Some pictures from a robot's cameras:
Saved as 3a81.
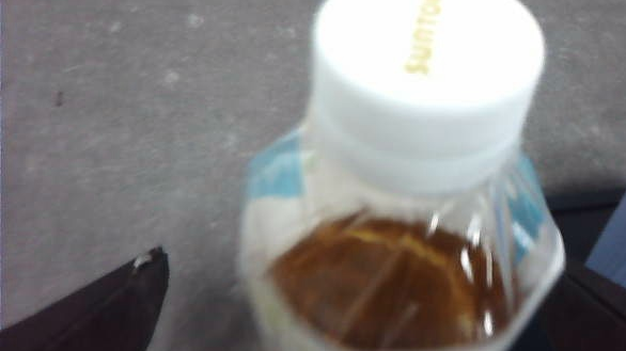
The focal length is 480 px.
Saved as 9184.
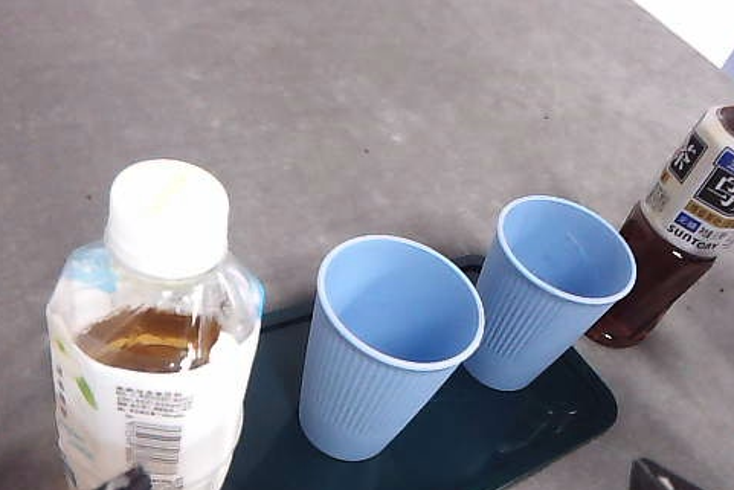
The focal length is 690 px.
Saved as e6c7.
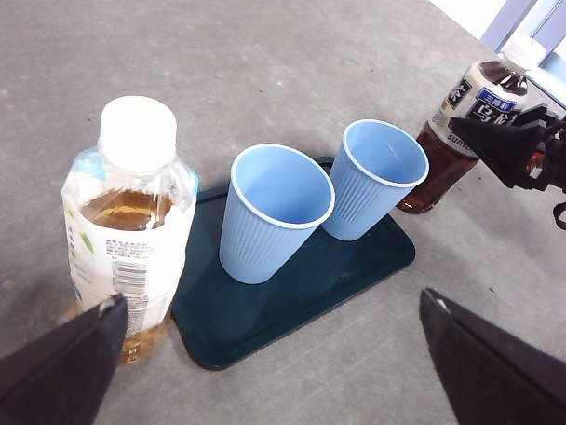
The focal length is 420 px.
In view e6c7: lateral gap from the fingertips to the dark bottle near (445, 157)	right by 0.174 m
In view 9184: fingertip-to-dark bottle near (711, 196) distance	0.347 m
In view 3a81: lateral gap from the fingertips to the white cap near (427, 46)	right by 0.020 m
